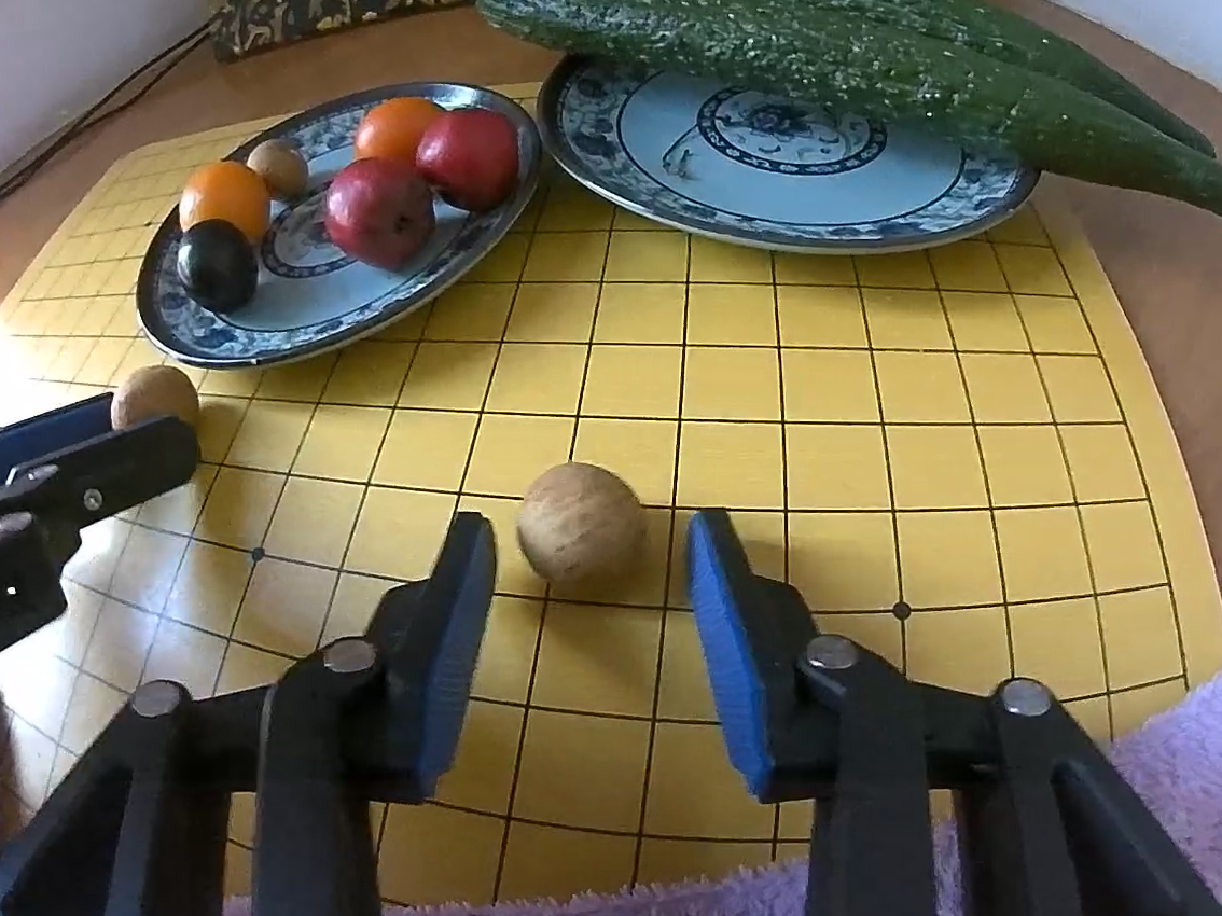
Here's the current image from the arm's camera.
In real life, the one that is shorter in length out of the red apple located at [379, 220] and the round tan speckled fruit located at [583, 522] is the round tan speckled fruit.
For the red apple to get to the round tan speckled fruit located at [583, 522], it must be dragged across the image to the right.
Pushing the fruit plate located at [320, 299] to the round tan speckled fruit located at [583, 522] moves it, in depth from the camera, closer
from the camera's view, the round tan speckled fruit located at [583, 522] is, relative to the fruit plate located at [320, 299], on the right.
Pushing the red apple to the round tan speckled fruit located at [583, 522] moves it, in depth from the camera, closer
